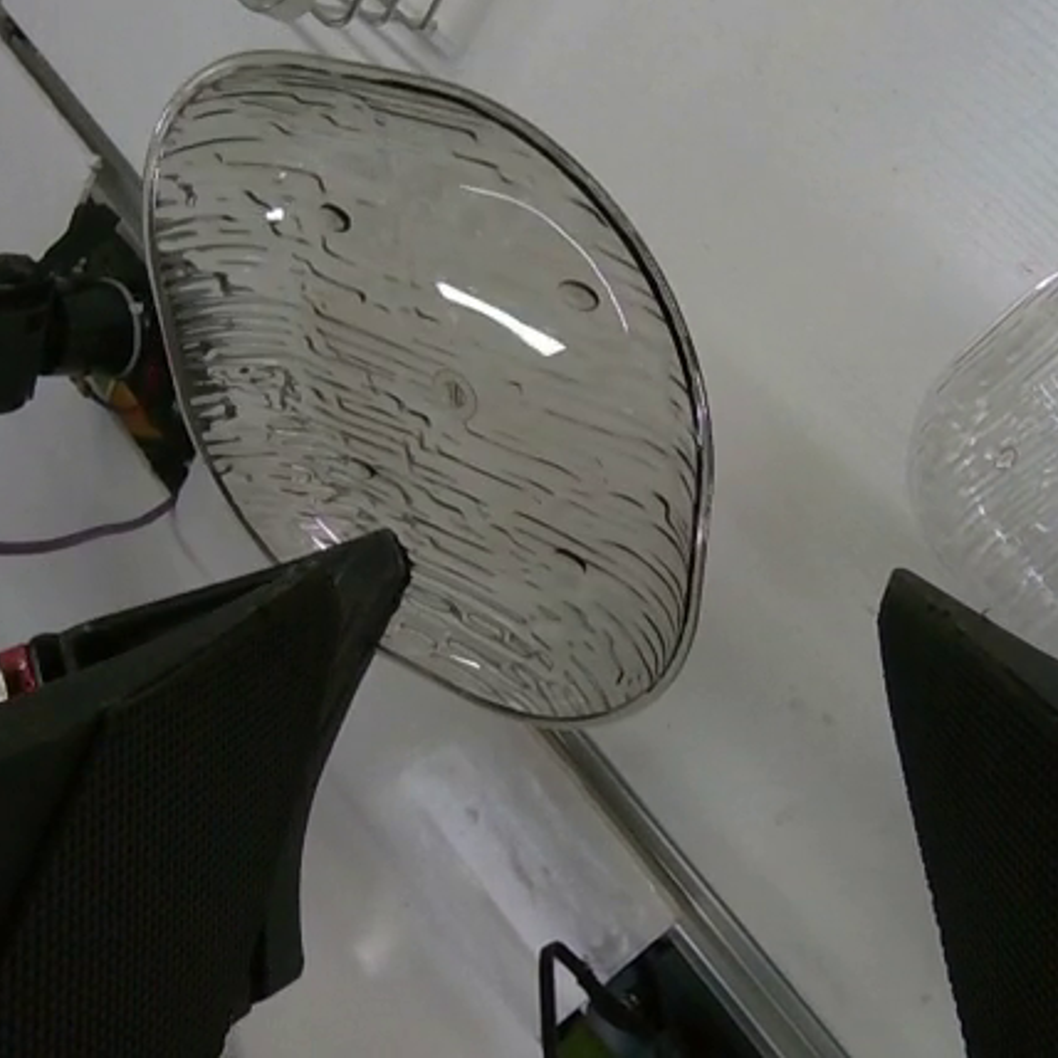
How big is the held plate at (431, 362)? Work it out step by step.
Real size ~ 14.7 cm
Opposite edges: (333, 61), (554, 725)
Size in pixels = sqrt((554 - 333)**2 + (725 - 61)**2) = 700 px
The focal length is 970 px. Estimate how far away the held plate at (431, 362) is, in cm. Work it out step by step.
Distance = focal length * real size / size in pixels = 970 * 14.7 / 700 = 20.4 cm
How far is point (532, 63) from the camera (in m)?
0.468
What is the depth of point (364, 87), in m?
0.182
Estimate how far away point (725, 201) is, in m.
0.421
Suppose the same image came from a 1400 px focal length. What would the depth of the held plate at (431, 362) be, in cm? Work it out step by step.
Distance = focal length * real size / size in pixels = 1400 * 14.7 / 700 = 29.4 cm
